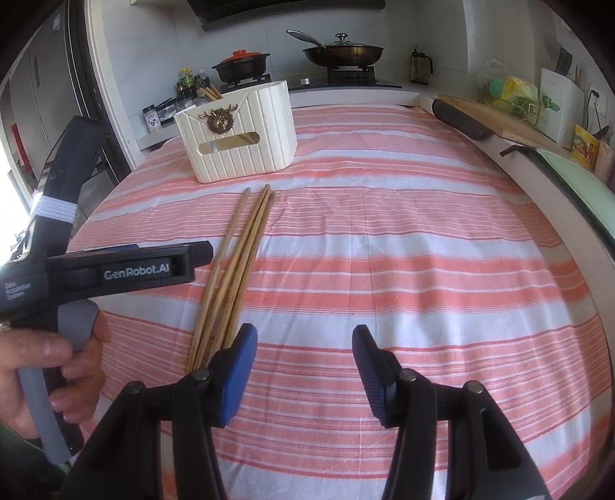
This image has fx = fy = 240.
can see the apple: nope
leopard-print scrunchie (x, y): no leopard-print scrunchie in this image
